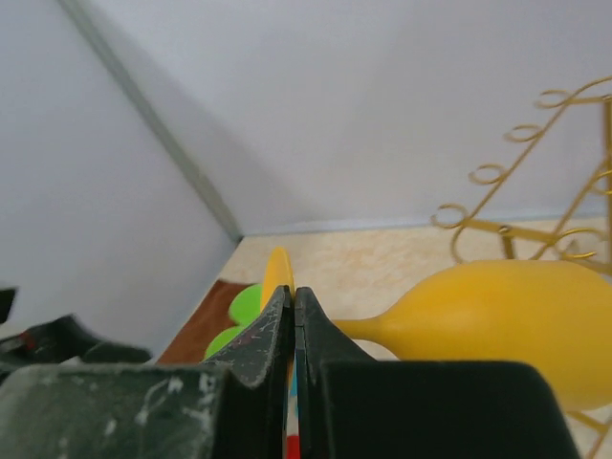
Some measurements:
From the viewpoint of this photo, the spot at (x=563, y=60) is 592 millimeters away.
Between the spot at (x=170, y=133) and the spot at (x=345, y=50), the object deeper in the scene is the spot at (x=170, y=133).
Judging by eye, the spot at (x=130, y=147) is 994 millimeters from the camera.
